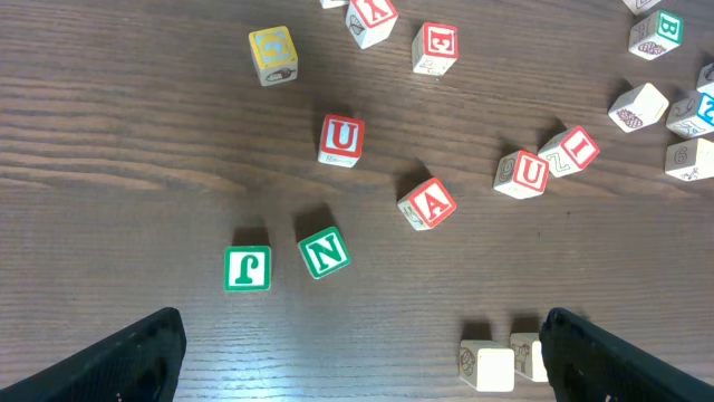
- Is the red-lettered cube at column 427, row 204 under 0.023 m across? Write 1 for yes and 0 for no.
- 0
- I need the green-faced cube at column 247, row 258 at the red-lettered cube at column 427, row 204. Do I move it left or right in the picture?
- Right.
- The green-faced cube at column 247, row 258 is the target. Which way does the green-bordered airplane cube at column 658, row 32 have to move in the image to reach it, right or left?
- Left.
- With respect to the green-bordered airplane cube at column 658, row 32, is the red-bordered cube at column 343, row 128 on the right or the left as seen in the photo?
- Left.
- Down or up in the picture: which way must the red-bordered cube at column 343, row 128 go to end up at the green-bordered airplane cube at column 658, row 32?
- Up.
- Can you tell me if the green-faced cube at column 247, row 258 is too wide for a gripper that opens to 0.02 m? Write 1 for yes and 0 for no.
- 1
